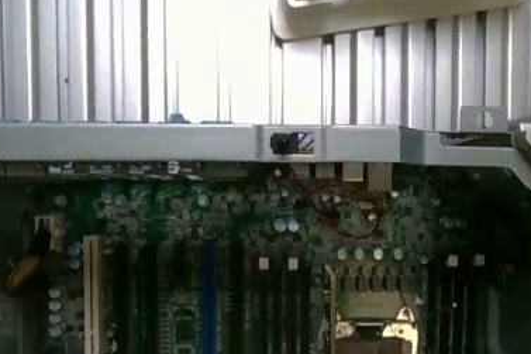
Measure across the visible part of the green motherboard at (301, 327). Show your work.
Physical size ≈ 32.1 cm
Edge pixels: (47, 343), (482, 316)
Size in the image = √((482 − 47)² + (343 − 316)²) = 436 px
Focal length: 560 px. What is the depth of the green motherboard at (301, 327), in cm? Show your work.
Distance from the camera = focal length × physical size / size in the image = 560 × 32.1 / 436 = 41.2 cm
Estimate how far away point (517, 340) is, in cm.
38.2
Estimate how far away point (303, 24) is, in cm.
41.3
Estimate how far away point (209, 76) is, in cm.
41.4
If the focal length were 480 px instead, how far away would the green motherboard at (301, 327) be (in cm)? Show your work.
Distance from the camera = focal length × physical size / size in the image = 480 × 32.1 / 436 = 35.3 cm
